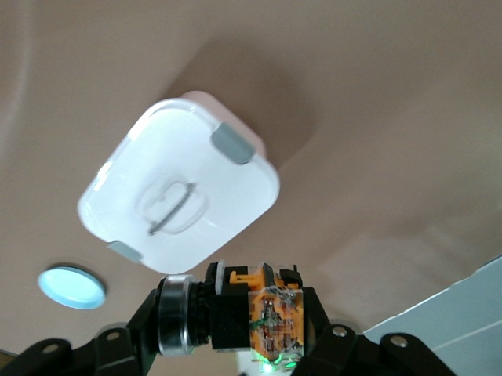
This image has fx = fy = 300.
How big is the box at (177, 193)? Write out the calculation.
Physical size ≈ 33.2 cm
Edges: (123, 255), (241, 121)
Size in pixels = sqrt((241 - 123)^2 + (255 - 121)^2) = 179 px
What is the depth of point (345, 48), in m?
0.494
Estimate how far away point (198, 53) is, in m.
0.512
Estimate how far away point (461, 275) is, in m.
0.783
